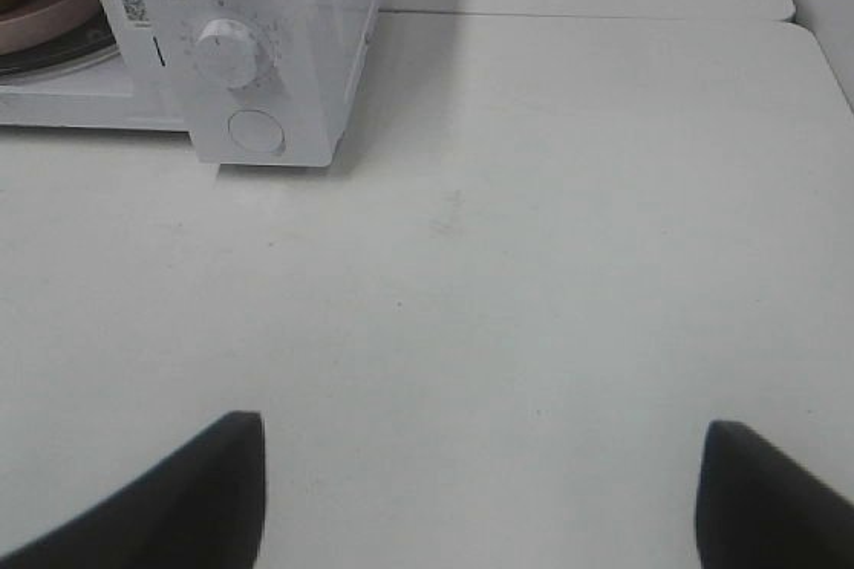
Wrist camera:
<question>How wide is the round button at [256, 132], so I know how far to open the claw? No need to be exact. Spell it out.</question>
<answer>four centimetres</answer>
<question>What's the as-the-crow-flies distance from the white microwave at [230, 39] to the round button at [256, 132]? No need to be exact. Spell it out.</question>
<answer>eight centimetres</answer>
